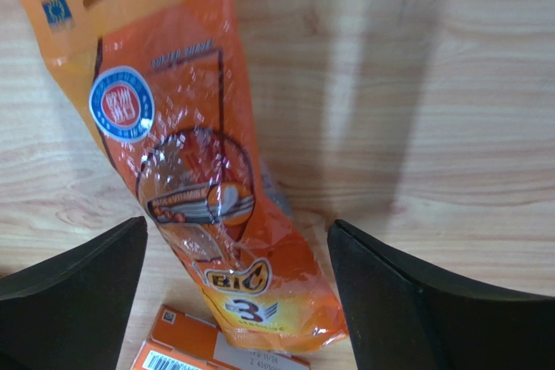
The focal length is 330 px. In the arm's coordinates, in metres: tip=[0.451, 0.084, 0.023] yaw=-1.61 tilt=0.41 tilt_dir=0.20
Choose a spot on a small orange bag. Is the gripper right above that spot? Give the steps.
Small orange bag: at (198, 179)
Spot straight below the gripper: (236, 223)
Gap right in the image ≈ -0.010 m
Gap up in the image ≈ 0.033 m
Image right, in the arm's axes = (cos(yaw), sin(yaw)) = (cos(-1.61), sin(-1.61)) = (-0.039, -0.999)
Image up, in the arm's axes = (-sin(yaw), cos(yaw)) = (0.999, -0.039)
Move = gap right · image right + gap up · image up = -0.010 · (-0.039, -0.999) + 0.033 · (0.999, -0.039) = (0.033, 0.009) m
Target = tip + move = (0.451, 0.084) + (0.033, 0.009) = (0.484, 0.093) m
Distance to move = √(0.033² + 0.009²) = 0.034 m
Lined up (within 0.02 m)? 0.034 ≥ 0.02, so no
